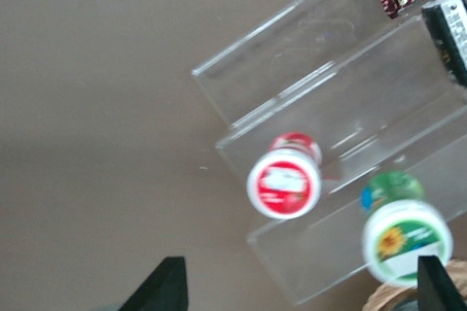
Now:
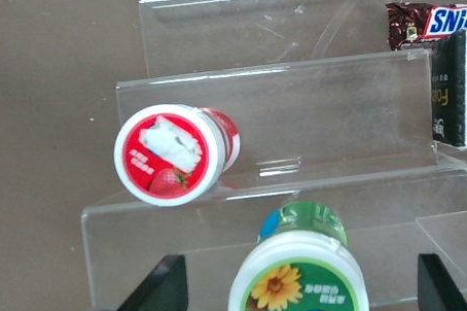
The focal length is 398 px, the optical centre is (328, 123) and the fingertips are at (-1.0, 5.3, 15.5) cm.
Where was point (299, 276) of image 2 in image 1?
[400, 230]
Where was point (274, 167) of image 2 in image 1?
[348, 149]
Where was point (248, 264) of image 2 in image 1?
[367, 234]
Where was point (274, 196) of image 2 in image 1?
[360, 177]
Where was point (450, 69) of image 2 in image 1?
[441, 36]
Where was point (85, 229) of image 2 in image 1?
[257, 246]
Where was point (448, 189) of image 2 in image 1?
out of view
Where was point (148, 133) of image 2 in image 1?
[267, 179]
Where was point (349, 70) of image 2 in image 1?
[369, 59]
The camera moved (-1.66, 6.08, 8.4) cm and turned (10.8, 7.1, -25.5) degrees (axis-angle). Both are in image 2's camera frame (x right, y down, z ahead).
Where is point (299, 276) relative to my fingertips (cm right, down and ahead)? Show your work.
Same point in image 1: (400, 230)
Lens distortion: small
Corrected for the turn = (400, 230) rotated by (-10.8, -7.1, 25.5) degrees = (281, 324)
Parallax in y = 324 - 276 = 48 px
Pixels from centre = 324 - 123 = 201 px
Depth = (focal length * move down - pixels from centre * move ahead) / parallax = (398 * 6.08 - 201 * 8.4) / 48 = (2419.84 - 1688.4) / 48 = 731.44 / 48 = 15.2 cm
Right of the camera = (x - centre x) * depth / focal length = (299 - 328) * 15.2 / 398 = -1.1 cm
Down from the camera = (y - centre y) * depth / focal length = (276 - 123) * 15.2 / 398 = 5.8 cm
From the fingertips = (right, down, depth) - fingertips = (-1.1, 5.8, 15.2) - (-1.0, 5.3, 15.5) = (-0.1, 0.5, -0.3) cm
Is that point where the fingertips would close? yes
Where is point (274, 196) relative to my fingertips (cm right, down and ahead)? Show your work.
Same point in image 1: (360, 177)
Lens distortion: small
Corrected for the turn = (360, 177) rotated by (-10.8, -7.1, 25.5) degrees = (268, 252)
Parallax in y = 252 - 196 = 56 px
Pixels from centre = 252 - 123 = 129 px
Depth = (focal length * move down - pixels from centre * move ahead) / parallax = (398 * 6.08 - 129 * 8.4) / 56 = (2419.84 - 1083.6) / 56 = 1336.24 / 56 = 23.9 cm
Right of the camera = (x - centre x) * depth / focal length = (274 - 328) * 23.9 / 398 = -3.2 cm
Down from the camera = (y - centre y) * depth / focal length = (196 - 123) * 23.9 / 398 = 4.4 cm
From the fingertips = (right, down, depth) - fingertips = (-3.2, 4.4, 23.9) - (-1.0, 5.3, 15.5) = (-2.2, -0.9, 8.4) cm
Is that point where the fingertips would close? no
